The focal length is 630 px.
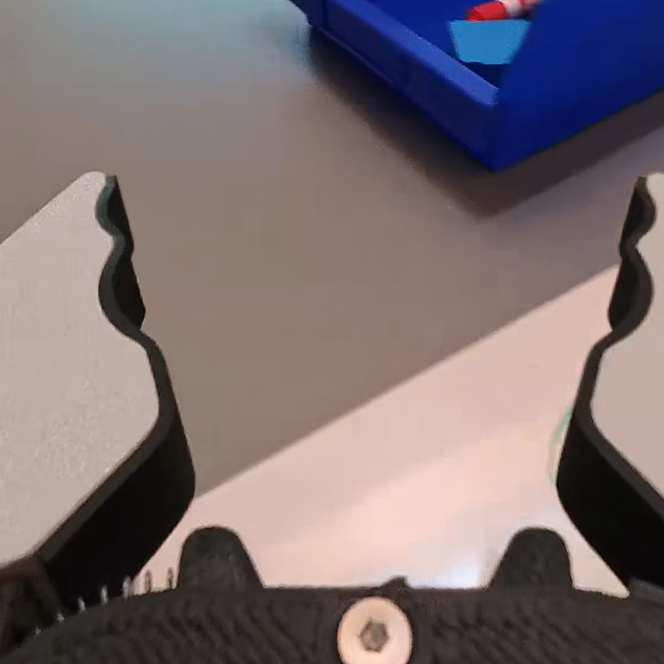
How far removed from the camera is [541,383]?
0.780 ft

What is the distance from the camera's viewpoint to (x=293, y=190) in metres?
0.30

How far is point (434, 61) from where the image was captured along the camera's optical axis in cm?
27.6

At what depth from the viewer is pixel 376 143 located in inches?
12.65

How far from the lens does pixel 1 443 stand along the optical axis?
7.6cm

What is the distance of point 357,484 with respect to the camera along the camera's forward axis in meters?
0.22

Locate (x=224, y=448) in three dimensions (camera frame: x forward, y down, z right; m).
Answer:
(0.231, 0.035, -0.035)

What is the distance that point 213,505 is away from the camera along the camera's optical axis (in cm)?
22.0

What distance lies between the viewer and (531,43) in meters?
0.23

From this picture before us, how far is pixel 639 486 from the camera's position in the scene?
0.223 ft
